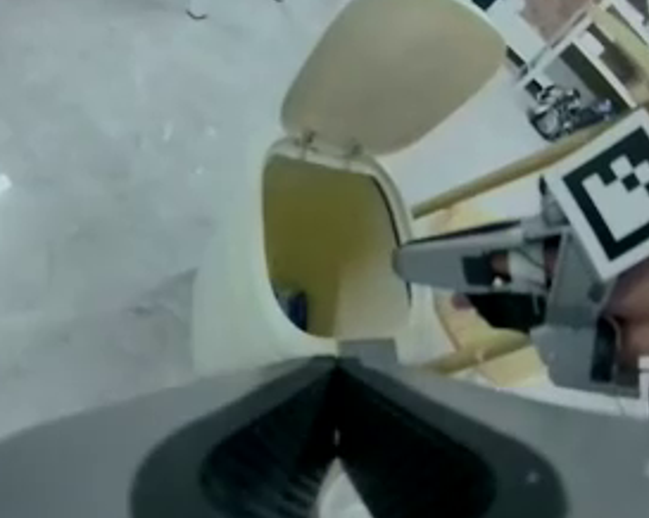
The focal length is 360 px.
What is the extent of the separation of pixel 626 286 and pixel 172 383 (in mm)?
630

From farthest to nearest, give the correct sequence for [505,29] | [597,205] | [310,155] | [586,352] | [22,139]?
[505,29] → [22,139] → [310,155] → [586,352] → [597,205]

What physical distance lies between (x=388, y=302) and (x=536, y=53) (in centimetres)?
354.1

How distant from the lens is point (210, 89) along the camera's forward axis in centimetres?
88.8

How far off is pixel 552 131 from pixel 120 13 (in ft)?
8.33

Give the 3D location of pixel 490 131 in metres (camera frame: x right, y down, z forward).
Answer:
(0.885, -0.644, 1.697)

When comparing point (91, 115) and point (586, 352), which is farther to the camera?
point (91, 115)

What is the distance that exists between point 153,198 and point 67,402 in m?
0.41

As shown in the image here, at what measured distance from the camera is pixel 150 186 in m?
0.70

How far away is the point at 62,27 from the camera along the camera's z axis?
27.97 inches

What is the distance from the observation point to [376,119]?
1.257 feet

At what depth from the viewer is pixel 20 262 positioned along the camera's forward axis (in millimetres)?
527

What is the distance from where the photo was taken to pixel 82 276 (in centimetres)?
57.7

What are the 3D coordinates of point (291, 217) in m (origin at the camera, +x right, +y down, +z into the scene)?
(-0.053, -0.066, 0.569)

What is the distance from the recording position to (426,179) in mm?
1201

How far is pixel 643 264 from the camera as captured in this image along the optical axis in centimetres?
15.5

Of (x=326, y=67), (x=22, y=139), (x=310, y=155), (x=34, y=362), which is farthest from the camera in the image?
(x=22, y=139)

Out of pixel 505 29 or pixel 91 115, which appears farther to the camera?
pixel 505 29

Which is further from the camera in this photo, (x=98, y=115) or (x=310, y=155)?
(x=98, y=115)

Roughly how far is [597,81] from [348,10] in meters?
3.58

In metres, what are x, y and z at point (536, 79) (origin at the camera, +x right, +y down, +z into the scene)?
(1.839, -1.468, 2.537)

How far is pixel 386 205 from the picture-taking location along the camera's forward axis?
46.1cm

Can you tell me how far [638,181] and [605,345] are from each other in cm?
10.6
